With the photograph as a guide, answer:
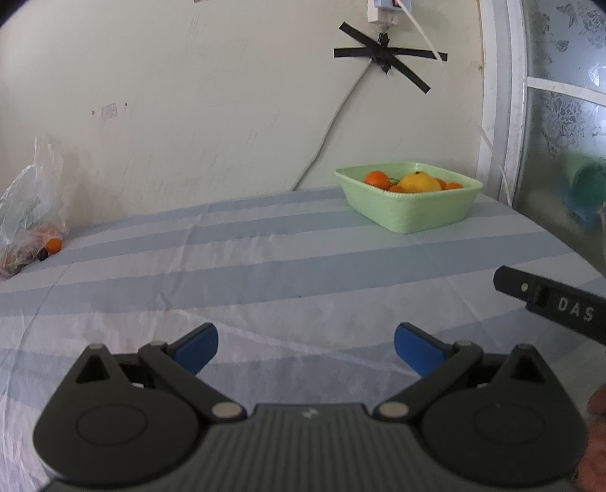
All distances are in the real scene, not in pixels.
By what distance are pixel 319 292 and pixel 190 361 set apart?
15.2 centimetres

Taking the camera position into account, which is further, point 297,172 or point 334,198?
point 297,172

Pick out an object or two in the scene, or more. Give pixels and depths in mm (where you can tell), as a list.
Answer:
- large yellow fruit [419, 182]: 319 mm
- pale green basket [412, 212]: 297 mm
- striped blue-and-white cloth [264, 273]: 270 mm
- clear plastic bag [28, 215]

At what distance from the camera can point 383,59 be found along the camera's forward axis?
0.395 m

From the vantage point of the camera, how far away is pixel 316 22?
35.2cm

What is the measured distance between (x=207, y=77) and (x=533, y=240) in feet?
1.829

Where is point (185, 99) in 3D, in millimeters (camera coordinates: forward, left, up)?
(390, 211, 274)

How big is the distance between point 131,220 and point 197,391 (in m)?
0.498

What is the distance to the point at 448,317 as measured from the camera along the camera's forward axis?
0.659 feet

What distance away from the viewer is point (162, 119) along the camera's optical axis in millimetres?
399

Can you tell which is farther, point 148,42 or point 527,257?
point 148,42

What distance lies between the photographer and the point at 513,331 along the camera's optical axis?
177 mm

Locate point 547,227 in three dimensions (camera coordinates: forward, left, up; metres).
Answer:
(0.424, -0.494, 0.066)

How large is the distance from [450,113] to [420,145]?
0.102 metres

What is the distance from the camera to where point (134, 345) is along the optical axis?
19.2 centimetres

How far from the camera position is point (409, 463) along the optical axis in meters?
0.041

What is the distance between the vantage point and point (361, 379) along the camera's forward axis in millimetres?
165

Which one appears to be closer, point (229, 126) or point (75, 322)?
point (75, 322)
